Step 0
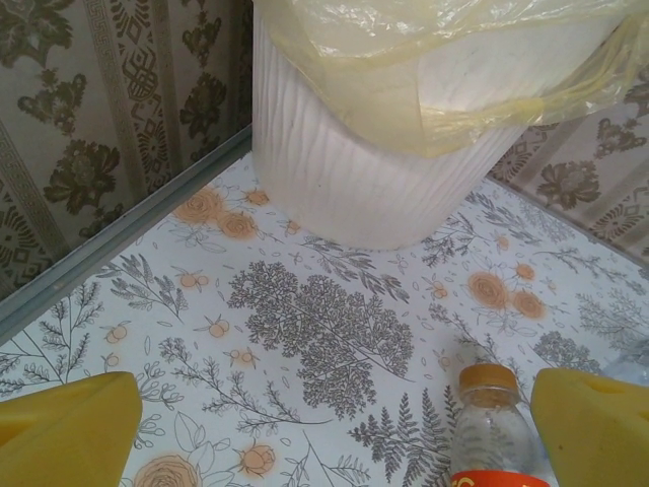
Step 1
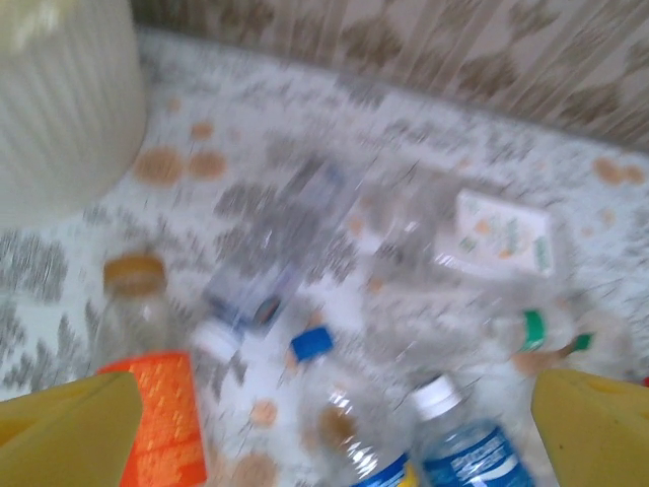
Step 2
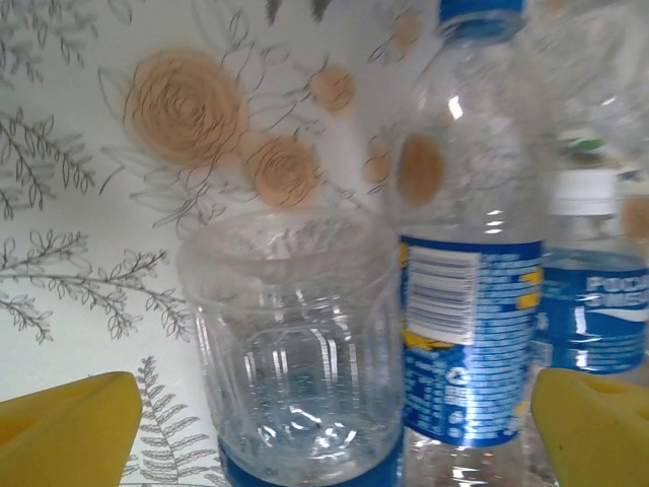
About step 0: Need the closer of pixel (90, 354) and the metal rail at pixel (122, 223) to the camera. Pixel (90, 354).
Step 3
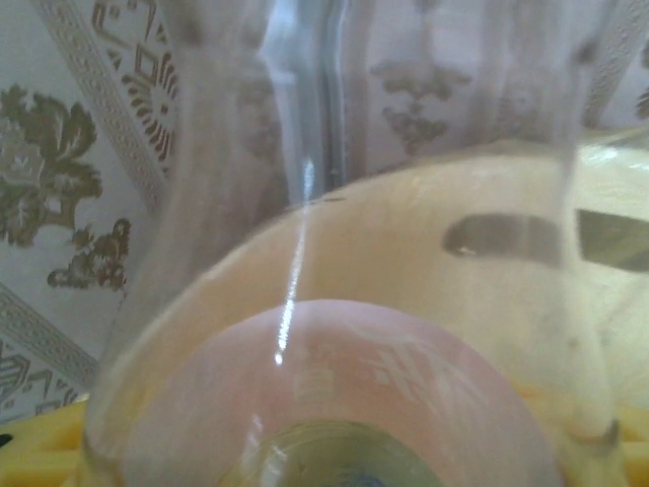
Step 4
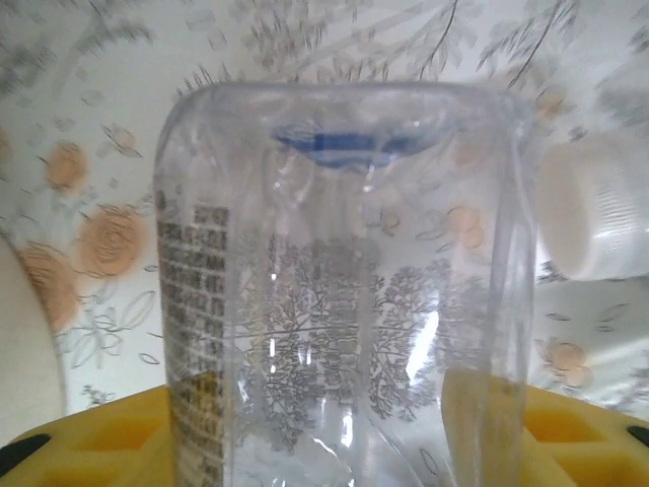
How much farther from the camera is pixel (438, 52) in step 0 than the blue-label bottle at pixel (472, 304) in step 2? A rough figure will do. 5 centimetres.
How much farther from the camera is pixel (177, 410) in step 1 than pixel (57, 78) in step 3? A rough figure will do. 7 centimetres.
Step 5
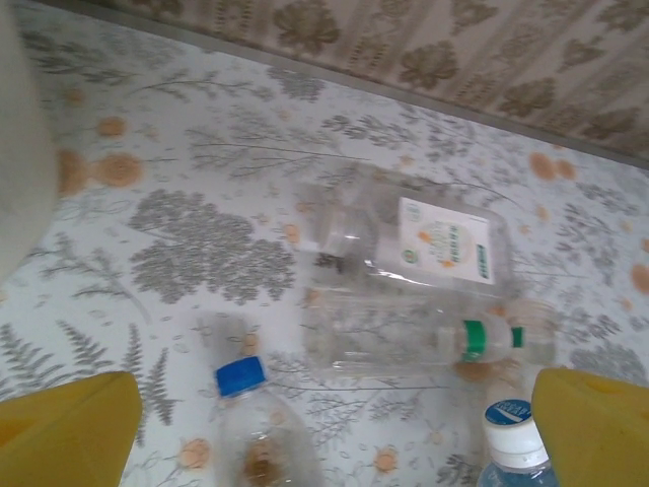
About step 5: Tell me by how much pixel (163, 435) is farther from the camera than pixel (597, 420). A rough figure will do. 18 centimetres.
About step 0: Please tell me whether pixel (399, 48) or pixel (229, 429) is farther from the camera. Pixel (229, 429).
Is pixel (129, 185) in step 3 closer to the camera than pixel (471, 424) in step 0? Yes.
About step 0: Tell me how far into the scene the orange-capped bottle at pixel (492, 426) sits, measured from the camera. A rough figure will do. 26 centimetres.
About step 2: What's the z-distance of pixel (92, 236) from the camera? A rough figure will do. 13 centimetres.
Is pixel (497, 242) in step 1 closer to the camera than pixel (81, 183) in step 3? No.
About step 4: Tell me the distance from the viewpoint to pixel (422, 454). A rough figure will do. 14 centimetres.
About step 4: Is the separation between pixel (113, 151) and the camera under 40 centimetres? Yes.
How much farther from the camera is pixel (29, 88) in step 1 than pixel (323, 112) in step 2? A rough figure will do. 4 centimetres.
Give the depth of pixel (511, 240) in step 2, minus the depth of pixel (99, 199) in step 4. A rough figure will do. -3 centimetres.
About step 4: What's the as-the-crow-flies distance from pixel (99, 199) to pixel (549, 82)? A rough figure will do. 18 centimetres.
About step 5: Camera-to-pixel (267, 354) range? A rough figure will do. 29 centimetres.
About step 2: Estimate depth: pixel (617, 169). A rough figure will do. 19 centimetres.
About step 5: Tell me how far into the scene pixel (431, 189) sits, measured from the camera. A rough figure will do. 40 centimetres.
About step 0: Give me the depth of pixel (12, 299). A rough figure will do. 28 centimetres.
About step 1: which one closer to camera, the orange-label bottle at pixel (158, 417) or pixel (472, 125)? The orange-label bottle at pixel (158, 417).
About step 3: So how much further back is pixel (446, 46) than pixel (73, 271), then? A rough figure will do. 4 centimetres.
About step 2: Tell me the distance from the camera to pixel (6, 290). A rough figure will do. 12 centimetres.
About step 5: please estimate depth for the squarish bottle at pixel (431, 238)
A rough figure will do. 32 centimetres.
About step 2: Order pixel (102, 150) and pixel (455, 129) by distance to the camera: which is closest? Pixel (102, 150).
